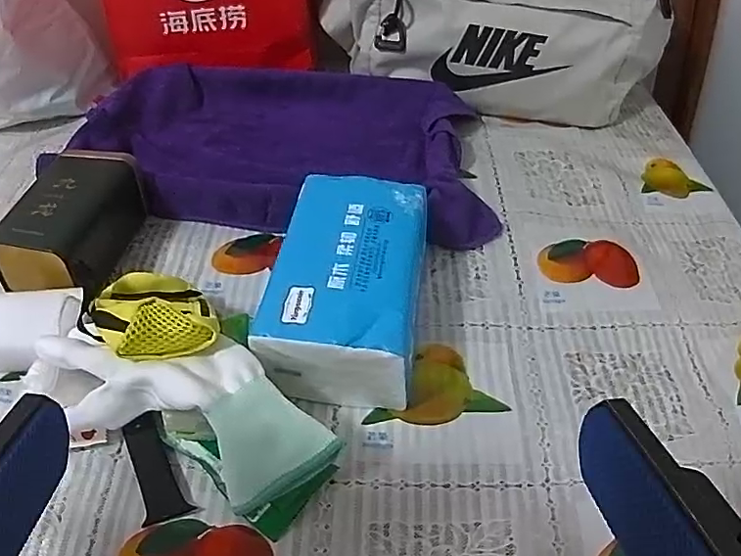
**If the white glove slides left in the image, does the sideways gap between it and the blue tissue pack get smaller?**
No.

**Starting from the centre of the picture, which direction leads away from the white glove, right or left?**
Right.

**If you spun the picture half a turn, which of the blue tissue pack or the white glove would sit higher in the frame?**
The white glove.

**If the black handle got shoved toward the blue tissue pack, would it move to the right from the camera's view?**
Yes.

